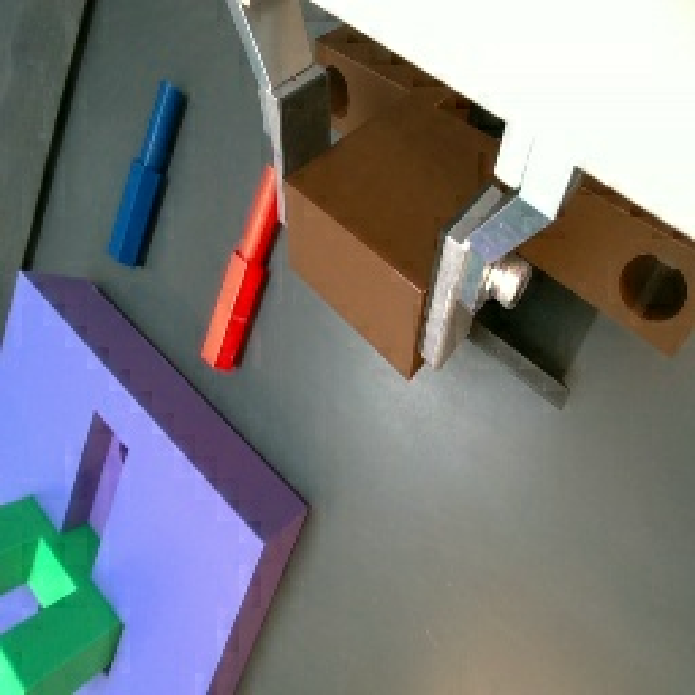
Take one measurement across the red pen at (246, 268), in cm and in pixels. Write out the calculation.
Actual span ≈ 2.3 cm
Edges: (228, 263), (265, 274)
Span in pixels = √((265 - 228)² + (274 - 263)²) = 39 px
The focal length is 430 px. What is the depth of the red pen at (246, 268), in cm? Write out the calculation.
Depth = focal length × actual span / span in pixels = 430 × 2.3 / 39 = 25.4 cm
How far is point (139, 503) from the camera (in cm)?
25.1
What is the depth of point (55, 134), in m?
0.357
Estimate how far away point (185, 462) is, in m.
0.236
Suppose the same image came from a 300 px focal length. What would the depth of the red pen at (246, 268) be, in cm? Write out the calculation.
Depth = focal length × actual span / span in pixels = 300 × 2.3 / 39 = 17.7 cm
